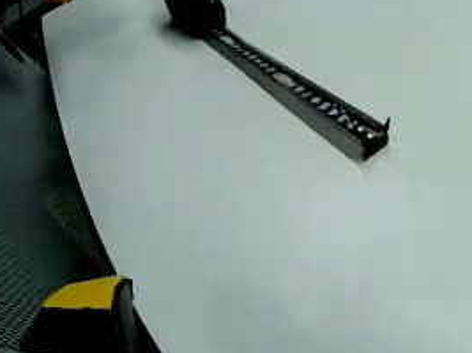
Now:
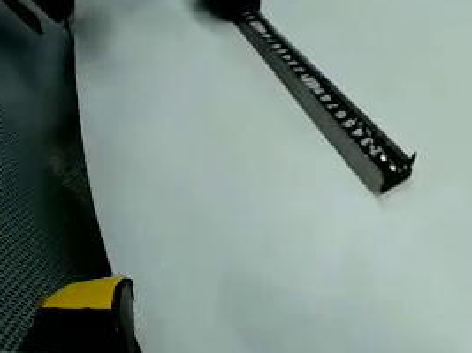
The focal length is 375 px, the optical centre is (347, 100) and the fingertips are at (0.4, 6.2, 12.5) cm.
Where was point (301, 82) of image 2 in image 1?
[274, 79]
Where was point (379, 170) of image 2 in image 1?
[358, 139]
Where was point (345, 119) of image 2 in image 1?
[320, 103]
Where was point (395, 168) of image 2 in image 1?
[372, 135]
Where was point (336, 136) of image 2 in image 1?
[313, 119]
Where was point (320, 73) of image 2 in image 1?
[292, 69]
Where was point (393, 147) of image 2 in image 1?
[368, 119]
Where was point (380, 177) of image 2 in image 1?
[360, 145]
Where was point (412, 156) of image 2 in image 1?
[386, 122]
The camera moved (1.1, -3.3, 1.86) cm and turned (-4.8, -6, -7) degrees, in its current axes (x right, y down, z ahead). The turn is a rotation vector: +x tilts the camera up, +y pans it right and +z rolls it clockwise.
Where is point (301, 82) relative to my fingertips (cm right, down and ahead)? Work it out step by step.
Same point in image 1: (274, 79)
Lens distortion: small
Without the rotation = (274, 79) rotated by (4.8, 6, 7) degrees = (319, 41)
Disparity in y = 41 - 82 = -41 px
Pixels from centre = 41 - 100 = -59 px
Depth = (focal length · move down - pixels from centre · move ahead) / disparity = (375 · (-3.3) - (-59) · 1.86) / (-41) = (-1237.5 - (-109.74)) / (-41) = -1127.76 / (-41) = 27.5 cm
Right of the camera = (x - centre x) · depth / focal length = (301 - 347) · 27.5 / 375 = -3.4 cm
Down from the camera = (y - centre y) · depth / focal length = (82 - 100) · 27.5 / 375 = -1.3 cm
From the fingertips = (right, down, depth) - fingertips = (-3.4, -1.3, 27.5) - (0.4, 6.2, 12.5) = (-3.8, -7.5, 15.0) cm
Between the fingers? no
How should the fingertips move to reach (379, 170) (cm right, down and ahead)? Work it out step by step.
Same point in image 1: (358, 139)
Lens distortion: small
Without the rotation = (358, 139) rotated by (4.8, 6, 7) degrees = (394, 111)
Disparity in y = 111 - 170 = -59 px
Pixels from centre = 111 - 100 = 11 px
Depth = (focal length · move down - pixels from centre · move ahead) / disparity = (375 · (-3.3) - 11 · 1.86) / (-59) = (-1237.5 - 20.46) / (-59) = -1257.96 / (-59) = 21.3 cm
Right of the camera = (x - centre x) · depth / focal length = (379 - 347) · 21.3 / 375 = 1.8 cm
Down from the camera = (y - centre y) · depth / focal length = (170 - 100) · 21.3 / 375 = 4.0 cm
From the fingertips = (right, down, depth) - fingertips = (1.8, 4.0, 21.3) - (0.4, 6.2, 12.5) = (1.4, -2.2, 8.8) cm
Between the fingers? no
